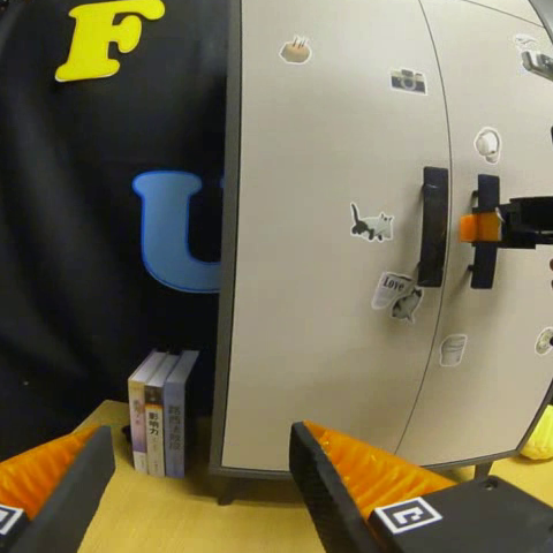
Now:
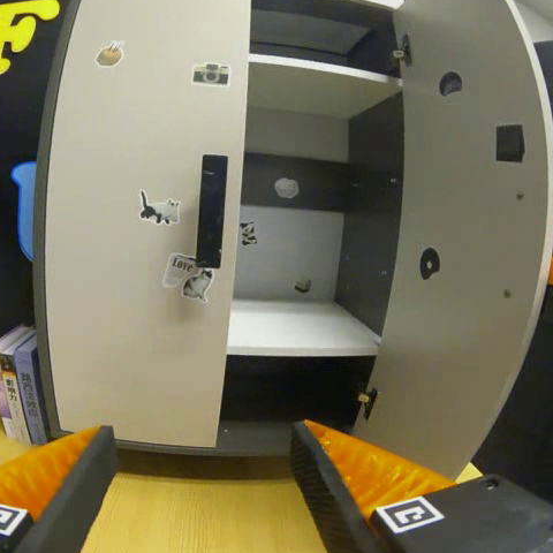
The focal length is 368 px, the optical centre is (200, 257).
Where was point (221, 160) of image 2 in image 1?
[441, 173]
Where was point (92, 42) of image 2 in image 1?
[269, 35]
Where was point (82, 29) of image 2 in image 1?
[252, 21]
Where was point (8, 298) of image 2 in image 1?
[127, 320]
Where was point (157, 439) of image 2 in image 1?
hidden
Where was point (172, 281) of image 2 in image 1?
[381, 302]
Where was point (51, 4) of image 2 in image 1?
[154, 3]
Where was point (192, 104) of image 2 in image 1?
[394, 111]
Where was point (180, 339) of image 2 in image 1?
[381, 363]
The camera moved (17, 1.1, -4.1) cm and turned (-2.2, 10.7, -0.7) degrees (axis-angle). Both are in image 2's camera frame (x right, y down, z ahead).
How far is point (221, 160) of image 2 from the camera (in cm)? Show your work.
Match in image 1: (441, 173)
Lens distortion: too large to triangulate
Depth by eye ≈ 40.3 cm
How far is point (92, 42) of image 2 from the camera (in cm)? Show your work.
Match in image 1: (269, 35)
Lens distortion: too large to triangulate
Depth by eye ≈ 41.5 cm
